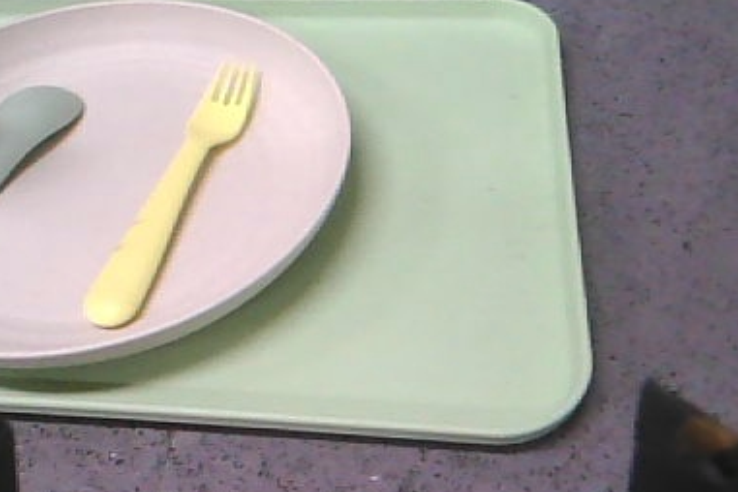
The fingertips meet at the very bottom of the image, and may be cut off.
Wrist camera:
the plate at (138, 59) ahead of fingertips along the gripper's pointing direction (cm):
38.7
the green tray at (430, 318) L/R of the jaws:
right
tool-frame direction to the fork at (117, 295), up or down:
down
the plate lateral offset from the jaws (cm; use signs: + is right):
-8.7
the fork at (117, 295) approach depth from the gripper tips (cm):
24.0
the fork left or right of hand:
left
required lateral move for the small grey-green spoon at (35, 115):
left
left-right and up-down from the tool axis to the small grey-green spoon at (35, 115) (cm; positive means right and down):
(-12.9, 4.1)
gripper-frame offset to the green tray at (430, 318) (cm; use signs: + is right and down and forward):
(4.6, 9.2, 22.9)
